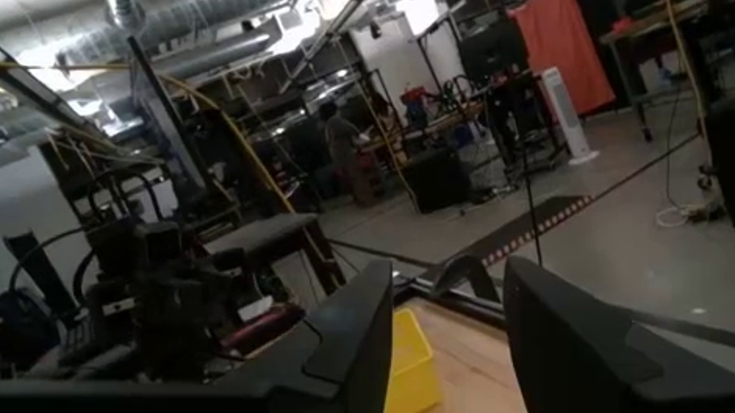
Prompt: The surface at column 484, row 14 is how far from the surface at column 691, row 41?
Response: 3.15 m

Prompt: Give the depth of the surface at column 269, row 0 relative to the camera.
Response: 4.81 m

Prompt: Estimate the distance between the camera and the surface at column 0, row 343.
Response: 3.08 m

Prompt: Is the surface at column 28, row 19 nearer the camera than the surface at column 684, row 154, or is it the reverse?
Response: The surface at column 684, row 154

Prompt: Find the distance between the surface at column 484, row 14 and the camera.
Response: 5.29 m

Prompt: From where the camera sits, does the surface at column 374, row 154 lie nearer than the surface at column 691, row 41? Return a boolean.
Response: False

